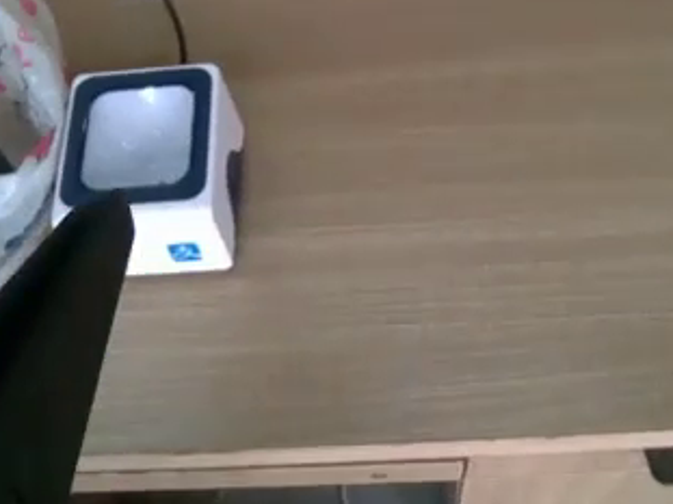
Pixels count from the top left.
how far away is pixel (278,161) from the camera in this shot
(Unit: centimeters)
It's about 48.0 centimeters away.

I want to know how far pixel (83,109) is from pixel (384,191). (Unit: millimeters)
About 193 millimeters apart.

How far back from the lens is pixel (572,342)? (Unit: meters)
0.396 meters.

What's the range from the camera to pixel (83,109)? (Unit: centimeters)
Close to 43.0 centimeters.

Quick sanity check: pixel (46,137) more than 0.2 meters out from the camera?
yes

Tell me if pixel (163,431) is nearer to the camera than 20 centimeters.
no

